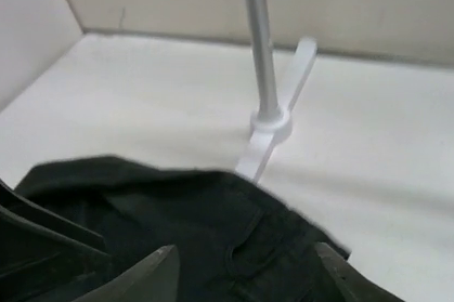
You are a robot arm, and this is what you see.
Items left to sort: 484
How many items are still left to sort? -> 484 items
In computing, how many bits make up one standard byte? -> Eight bits
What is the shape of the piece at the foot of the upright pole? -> It is a long, narrow bar with a round collar where the pole meets it.
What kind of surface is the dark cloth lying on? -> A flat white surface
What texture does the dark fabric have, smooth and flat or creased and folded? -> Creased and folded
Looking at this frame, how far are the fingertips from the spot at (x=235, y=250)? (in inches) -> About 12.9 inches
